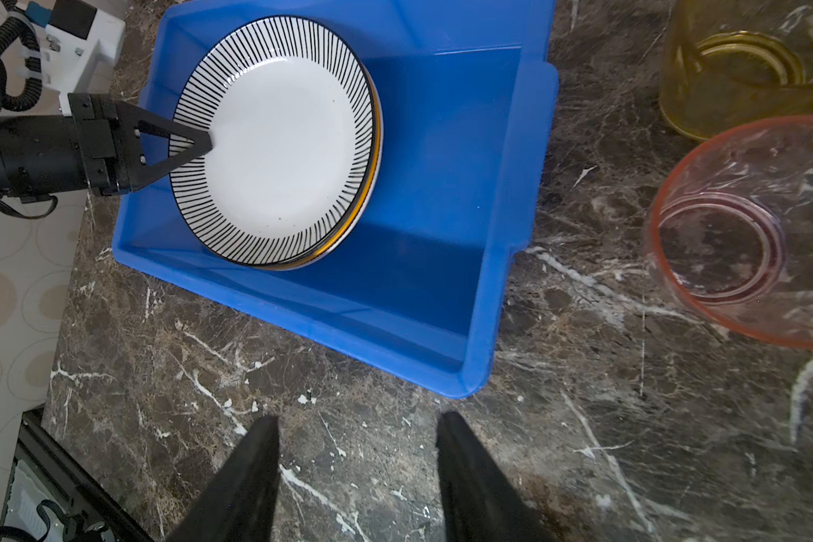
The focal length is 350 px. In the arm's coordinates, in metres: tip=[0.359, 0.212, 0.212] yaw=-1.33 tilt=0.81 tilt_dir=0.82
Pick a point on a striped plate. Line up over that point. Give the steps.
Striped plate: at (280, 137)
Spot straight below the gripper: (454, 369)
Error right in the image ≈ -0.167 m
Error up in the image ≈ 0.178 m
Image right, in the arm's axes = (cos(yaw), sin(yaw)) = (cos(-1.33), sin(-1.33)) = (0.238, -0.971)
Image up, in the arm's axes = (-sin(yaw), cos(yaw)) = (0.971, 0.238)
Move = error right × image right + error up × image up = -0.167 × (0.238, -0.971) + 0.178 × (0.971, 0.238) = (0.133, 0.205) m
New position = tip + move = (0.359, 0.212) + (0.133, 0.205) = (0.492, 0.417) m
Distance to move = √(0.133² + 0.205²) = 0.244 m
Lined up already (within 0.02 m)? 0.244 ≥ 0.02, so no
